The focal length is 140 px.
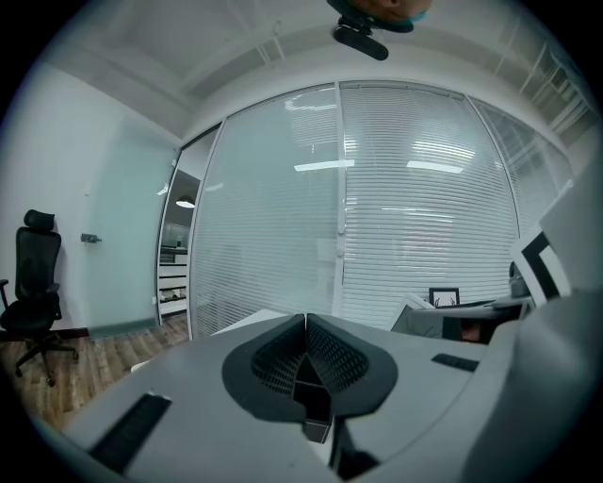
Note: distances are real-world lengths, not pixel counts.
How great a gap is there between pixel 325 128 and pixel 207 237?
3.703 feet

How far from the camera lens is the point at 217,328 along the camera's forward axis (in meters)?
0.884

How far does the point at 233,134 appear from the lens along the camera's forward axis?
102.2 centimetres

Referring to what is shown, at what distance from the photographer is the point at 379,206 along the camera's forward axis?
640 millimetres

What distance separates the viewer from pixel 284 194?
79.5 cm

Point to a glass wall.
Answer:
(264,217)

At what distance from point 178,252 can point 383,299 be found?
8.069ft

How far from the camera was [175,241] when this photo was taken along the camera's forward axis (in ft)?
5.563

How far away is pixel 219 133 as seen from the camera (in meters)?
1.091

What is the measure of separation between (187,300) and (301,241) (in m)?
1.163

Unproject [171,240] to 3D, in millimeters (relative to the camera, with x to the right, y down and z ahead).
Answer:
(-1920, -49, 1640)

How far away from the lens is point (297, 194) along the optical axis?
30.28 inches

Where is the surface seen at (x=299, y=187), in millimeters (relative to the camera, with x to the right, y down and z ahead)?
(-25, -317, 770)

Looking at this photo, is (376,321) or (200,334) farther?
(200,334)

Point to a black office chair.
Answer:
[36,283]

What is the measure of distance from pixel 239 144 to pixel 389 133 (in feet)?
3.590

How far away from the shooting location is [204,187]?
1049 millimetres

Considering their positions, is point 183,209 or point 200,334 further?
point 183,209

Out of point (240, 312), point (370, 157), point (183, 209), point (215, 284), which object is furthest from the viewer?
point (183, 209)
